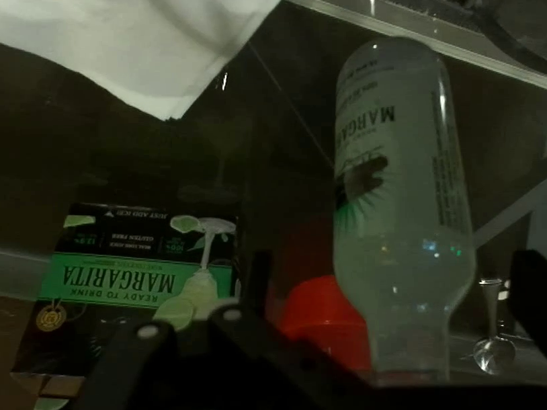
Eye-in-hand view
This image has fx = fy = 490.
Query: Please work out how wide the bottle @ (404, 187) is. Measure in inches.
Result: 1.7 inches
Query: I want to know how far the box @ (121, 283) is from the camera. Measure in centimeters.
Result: 28.9 centimeters
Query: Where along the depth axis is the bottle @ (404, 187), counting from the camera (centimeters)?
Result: 15.5 centimeters
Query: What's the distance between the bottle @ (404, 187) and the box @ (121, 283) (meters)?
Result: 0.199 meters
